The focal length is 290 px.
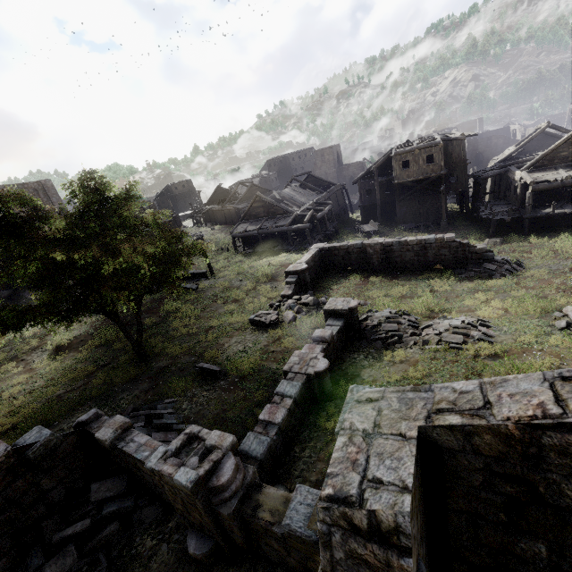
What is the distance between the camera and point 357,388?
3.67 meters

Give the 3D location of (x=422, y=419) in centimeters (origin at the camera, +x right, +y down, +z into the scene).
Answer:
(132, 129, 276)

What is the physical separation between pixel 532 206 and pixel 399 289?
57.8 feet

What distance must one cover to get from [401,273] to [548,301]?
924cm

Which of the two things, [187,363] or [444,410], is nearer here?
[444,410]

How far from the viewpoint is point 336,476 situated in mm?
2549

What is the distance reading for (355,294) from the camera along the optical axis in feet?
64.6

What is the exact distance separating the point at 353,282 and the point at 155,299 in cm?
1565

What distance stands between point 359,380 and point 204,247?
35.9 ft

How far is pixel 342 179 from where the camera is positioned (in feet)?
208

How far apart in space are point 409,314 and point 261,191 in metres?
41.5

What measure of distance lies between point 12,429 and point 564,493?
17709mm

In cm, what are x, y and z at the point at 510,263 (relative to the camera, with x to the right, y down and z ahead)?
(1499, -152, 1908)

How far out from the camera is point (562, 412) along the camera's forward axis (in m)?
2.18

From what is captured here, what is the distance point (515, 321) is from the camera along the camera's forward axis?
12727 millimetres

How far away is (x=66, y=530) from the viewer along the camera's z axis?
24.6 ft

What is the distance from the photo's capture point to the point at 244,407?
11.4 meters

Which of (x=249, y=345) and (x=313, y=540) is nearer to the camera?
(x=313, y=540)

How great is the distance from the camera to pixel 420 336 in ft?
44.2

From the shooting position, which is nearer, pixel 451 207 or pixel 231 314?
pixel 231 314

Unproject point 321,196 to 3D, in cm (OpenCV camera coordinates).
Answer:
(481, -1223, 3894)

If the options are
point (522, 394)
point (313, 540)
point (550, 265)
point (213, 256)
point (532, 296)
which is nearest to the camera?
point (522, 394)

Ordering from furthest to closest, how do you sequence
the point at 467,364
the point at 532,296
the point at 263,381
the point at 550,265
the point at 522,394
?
the point at 550,265, the point at 532,296, the point at 263,381, the point at 467,364, the point at 522,394
